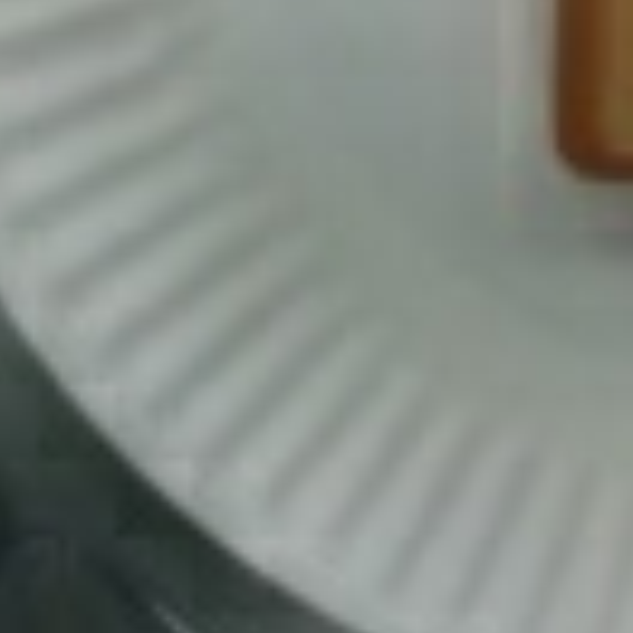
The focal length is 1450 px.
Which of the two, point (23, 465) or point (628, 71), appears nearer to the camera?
point (628, 71)

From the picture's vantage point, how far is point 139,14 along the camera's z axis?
174 mm

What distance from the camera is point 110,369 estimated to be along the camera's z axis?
6.96 inches

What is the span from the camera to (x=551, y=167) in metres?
0.176

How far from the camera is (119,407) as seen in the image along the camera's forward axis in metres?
0.178

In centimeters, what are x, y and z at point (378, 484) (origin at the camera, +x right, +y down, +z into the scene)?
(0.8, 2.1, 17.9)

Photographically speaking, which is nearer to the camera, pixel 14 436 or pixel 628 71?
pixel 628 71

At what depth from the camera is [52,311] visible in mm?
176

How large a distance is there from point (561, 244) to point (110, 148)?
0.056 meters

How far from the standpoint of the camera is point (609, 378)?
0.593 feet

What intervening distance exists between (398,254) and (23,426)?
2.36 inches

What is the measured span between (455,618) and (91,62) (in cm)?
8.0

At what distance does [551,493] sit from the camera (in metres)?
0.180

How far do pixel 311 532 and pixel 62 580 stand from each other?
4.6cm

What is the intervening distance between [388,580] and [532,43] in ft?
0.221

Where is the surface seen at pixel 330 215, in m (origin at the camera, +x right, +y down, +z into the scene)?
(0.002, -0.012, 0.180)

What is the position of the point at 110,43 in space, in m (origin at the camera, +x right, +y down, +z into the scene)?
(-0.024, -0.032, 0.173)

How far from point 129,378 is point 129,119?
0.031m

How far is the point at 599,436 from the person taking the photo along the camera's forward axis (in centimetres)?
18.1

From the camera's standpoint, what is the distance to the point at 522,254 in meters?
0.180
